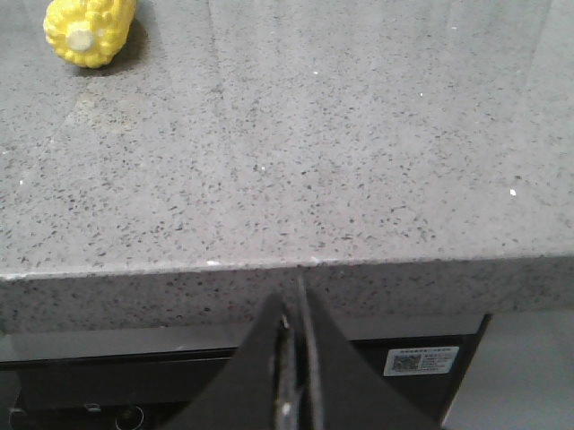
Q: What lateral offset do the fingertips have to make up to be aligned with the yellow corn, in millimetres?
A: 127 mm left
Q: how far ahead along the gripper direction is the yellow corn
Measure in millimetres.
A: 198 mm
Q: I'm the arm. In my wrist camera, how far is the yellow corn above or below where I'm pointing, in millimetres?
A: 75 mm up
